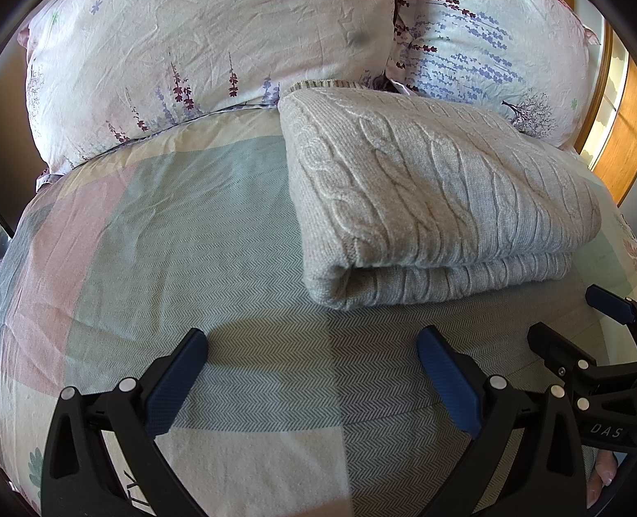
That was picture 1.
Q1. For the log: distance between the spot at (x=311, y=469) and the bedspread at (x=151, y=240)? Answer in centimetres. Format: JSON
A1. {"value_cm": 17.5}

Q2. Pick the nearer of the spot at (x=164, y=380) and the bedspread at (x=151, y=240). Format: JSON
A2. {"value": "spot at (x=164, y=380)"}

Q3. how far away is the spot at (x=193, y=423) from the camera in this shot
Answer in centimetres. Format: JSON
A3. {"value_cm": 11.1}

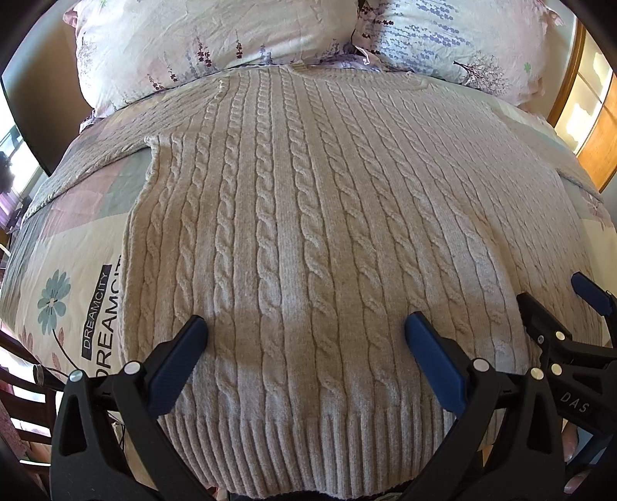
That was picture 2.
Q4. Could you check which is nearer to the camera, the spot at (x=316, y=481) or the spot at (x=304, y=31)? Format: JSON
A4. {"value": "spot at (x=316, y=481)"}

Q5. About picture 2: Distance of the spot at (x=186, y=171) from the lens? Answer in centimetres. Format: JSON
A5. {"value_cm": 15.4}

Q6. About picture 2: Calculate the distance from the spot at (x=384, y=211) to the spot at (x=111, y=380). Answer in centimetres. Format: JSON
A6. {"value_cm": 14.1}

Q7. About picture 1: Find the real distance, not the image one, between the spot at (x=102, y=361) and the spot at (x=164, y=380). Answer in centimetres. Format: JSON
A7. {"value_cm": 10.0}

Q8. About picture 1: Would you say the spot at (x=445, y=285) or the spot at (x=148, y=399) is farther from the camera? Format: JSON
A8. {"value": "spot at (x=445, y=285)"}

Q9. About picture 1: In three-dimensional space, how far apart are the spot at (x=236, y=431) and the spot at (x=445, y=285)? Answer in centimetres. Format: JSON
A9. {"value_cm": 12.2}

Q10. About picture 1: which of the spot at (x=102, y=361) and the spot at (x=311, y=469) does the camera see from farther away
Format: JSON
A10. {"value": "spot at (x=102, y=361)"}

